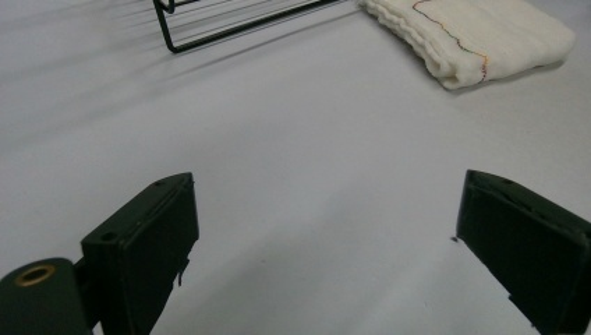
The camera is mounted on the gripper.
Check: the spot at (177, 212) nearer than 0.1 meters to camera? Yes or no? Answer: yes
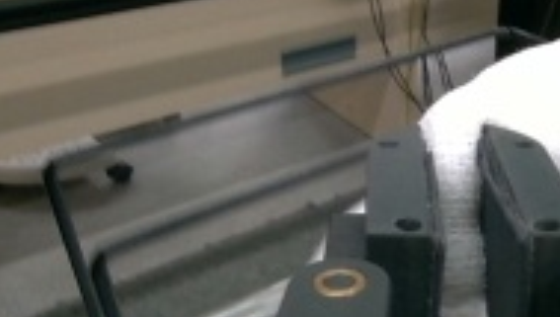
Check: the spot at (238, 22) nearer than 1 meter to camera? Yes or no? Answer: no
